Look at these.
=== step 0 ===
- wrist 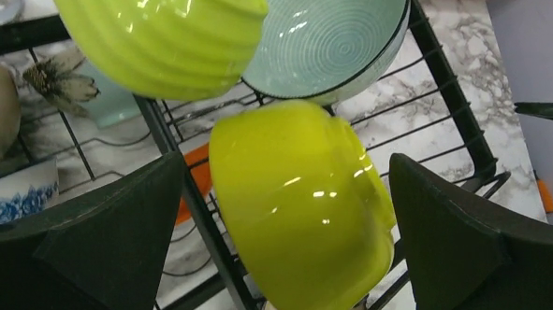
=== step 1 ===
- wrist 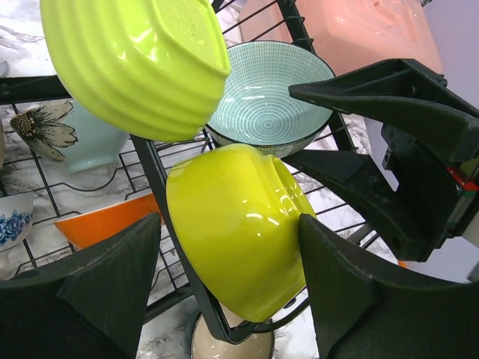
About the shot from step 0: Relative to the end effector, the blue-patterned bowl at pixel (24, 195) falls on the left.
